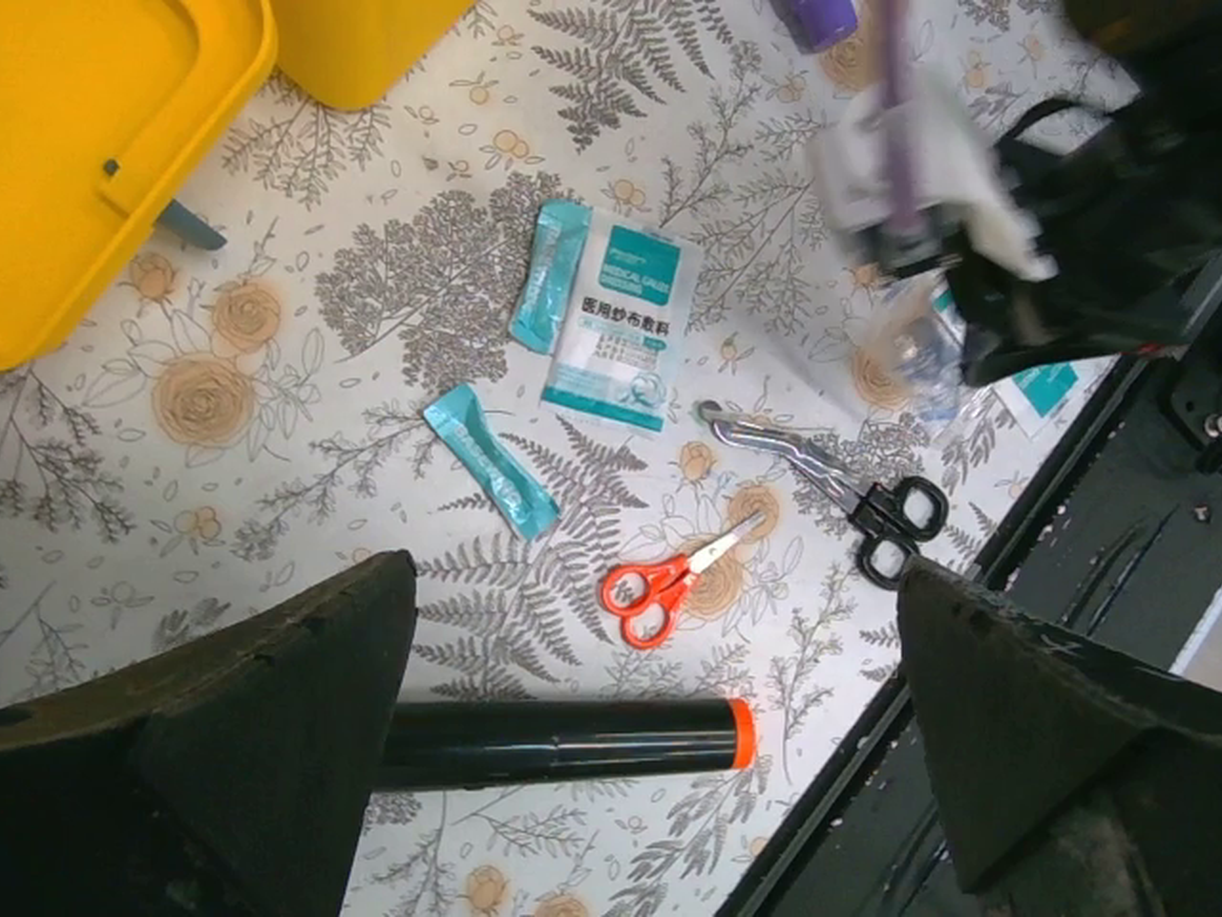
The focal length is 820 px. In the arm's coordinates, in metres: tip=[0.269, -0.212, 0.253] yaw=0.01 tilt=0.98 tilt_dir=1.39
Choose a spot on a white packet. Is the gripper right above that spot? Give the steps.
White packet: pixel (613, 367)
Going straight down, the gripper lands at: (511, 550)
Offset right in the image ≈ 0.047 m
Offset up in the image ≈ 0.087 m
Image right, in the arm's axes = (cos(yaw), sin(yaw)) = (cos(0.01), sin(0.01)) = (1.000, 0.010)
Image up, in the arm's axes = (-sin(yaw), cos(yaw)) = (-0.010, 1.000)
Move = offset right × image right + offset up × image up = 0.047 × (1.000, 0.010) + 0.087 × (-0.010, 1.000) = (0.046, 0.087) m
Target = tip + move = (0.269, -0.212) + (0.046, 0.087) = (0.315, -0.125) m
Distance to move = √(0.046² + 0.087²) = 0.098 m
Lined up (within 0.02 m)? 0.098 ≥ 0.02, so no
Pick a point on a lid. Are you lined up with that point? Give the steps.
Lid: pixel (18, 90)
Going straight down, the gripper lands at: (511, 550)
Offset right in the image ≈ -0.169 m
Offset up in the image ≈ 0.148 m
Image right, in the arm's axes = (cos(yaw), sin(yaw)) = (cos(0.01), sin(0.01)) = (1.000, 0.010)
Image up, in the arm's axes = (-sin(yaw), cos(yaw)) = (-0.010, 1.000)
Move = offset right × image right + offset up × image up = -0.169 × (1.000, 0.010) + 0.148 × (-0.010, 1.000) = (-0.170, 0.146) m
Target = tip + move = (0.269, -0.212) + (-0.170, 0.146) = (0.099, -0.066) m
Distance to move = √((-0.170)² + 0.146²) = 0.224 m
Lined up (within 0.02 m)? 0.224 ≥ 0.02, so no
